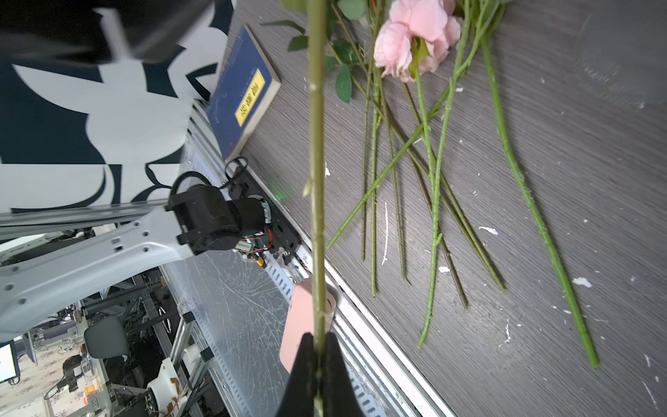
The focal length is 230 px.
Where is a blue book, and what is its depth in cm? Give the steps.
Position in the image: (248, 84)
Edges: (220, 150), (262, 51)
Span in the image = √((262 - 220)² + (150 - 51)²) = 108 px
True span ≈ 18.8 cm
Depth = focal length × true span / span in the image = 230 × 18.8 / 108 = 40.0 cm
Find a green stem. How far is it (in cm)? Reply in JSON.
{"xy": [552, 251], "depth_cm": 20.3}
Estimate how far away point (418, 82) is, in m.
0.237
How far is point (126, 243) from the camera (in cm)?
28.2
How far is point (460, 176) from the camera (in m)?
0.244
